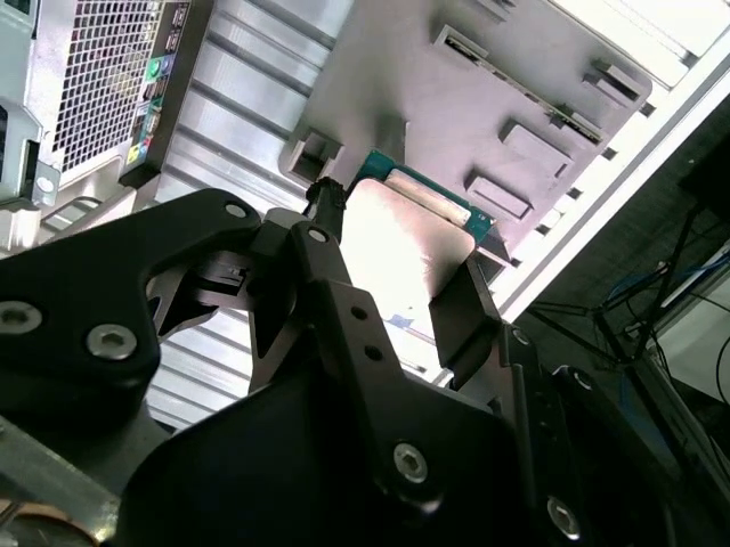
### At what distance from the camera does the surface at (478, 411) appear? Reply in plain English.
Estimated at 9.0 cm.

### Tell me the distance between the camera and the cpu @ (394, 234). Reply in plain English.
Estimated at 14.4 cm.

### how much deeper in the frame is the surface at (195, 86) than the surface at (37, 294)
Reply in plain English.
It's 29.2 cm deeper.

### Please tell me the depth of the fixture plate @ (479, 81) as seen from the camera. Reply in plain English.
Somewhere near 33.4 cm.

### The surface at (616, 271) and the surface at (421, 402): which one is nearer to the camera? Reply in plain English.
The surface at (421, 402) is in front.

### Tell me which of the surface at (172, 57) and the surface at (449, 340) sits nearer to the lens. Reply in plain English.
It looks like the surface at (449, 340) is nearer.

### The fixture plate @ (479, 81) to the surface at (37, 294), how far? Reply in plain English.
About 33.3 cm apart.

